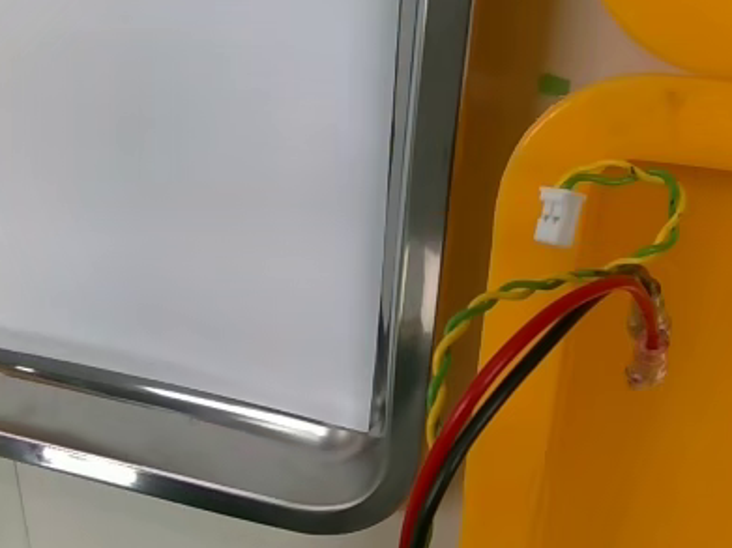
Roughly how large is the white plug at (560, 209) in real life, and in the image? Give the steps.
Actual size ≈ 1.1 cm
Opposite edges: (555, 245), (563, 190)
Size in pixels = √((563 - 555)² + (245 - 190)²) = 56 px
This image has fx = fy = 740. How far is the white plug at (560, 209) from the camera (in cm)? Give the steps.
Distance = focal length × actual size / size in pixels = 740 × 1.1 / 56 = 14.5 cm
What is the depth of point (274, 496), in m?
0.229
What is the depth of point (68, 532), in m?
0.307
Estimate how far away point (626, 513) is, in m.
0.232
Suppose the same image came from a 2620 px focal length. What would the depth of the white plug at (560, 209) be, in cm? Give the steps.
Distance = focal length × actual size / size in pixels = 2620 × 1.1 / 56 = 51.5 cm
